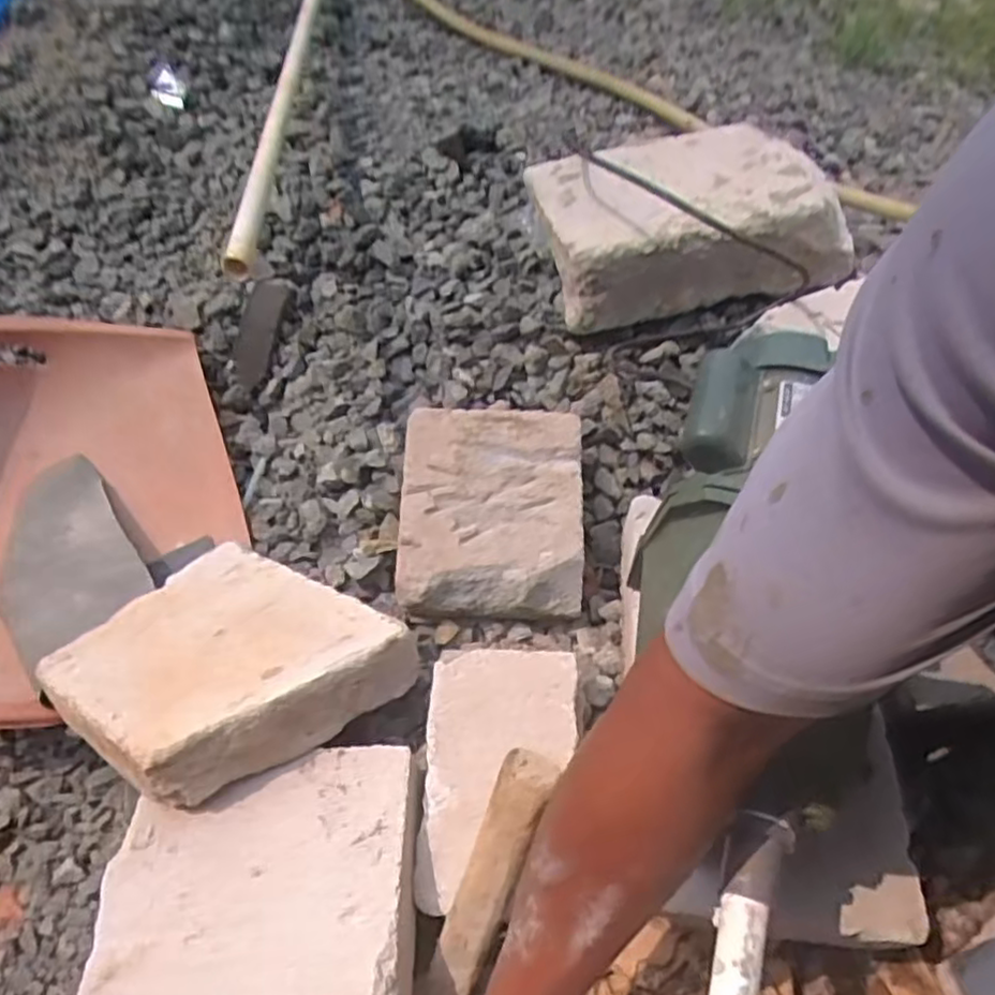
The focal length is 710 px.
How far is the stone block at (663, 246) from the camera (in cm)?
78.8
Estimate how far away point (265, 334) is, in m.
0.836
